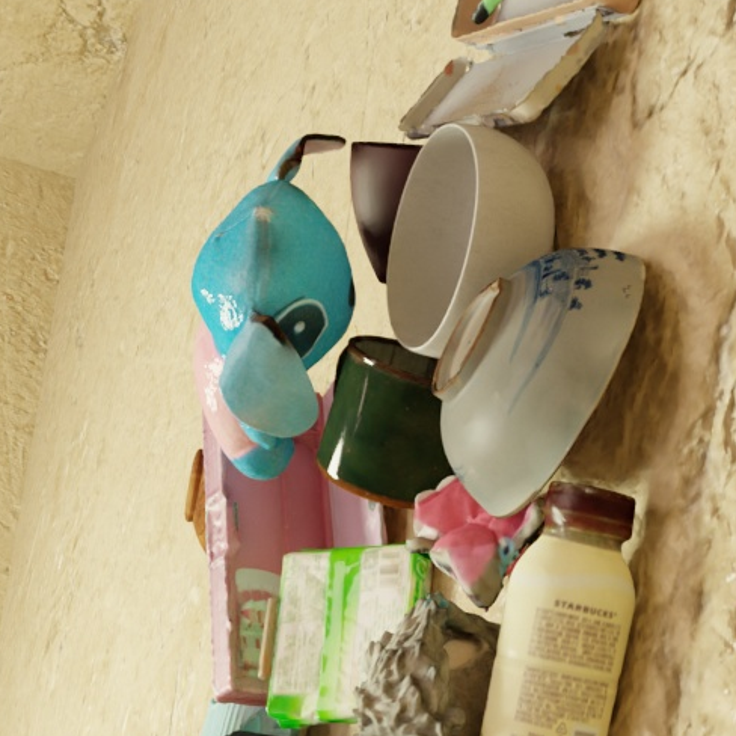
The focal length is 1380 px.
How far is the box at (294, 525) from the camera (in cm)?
91.1
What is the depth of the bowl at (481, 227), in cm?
78.6
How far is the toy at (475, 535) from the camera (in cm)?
72.8
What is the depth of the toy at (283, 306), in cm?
85.9
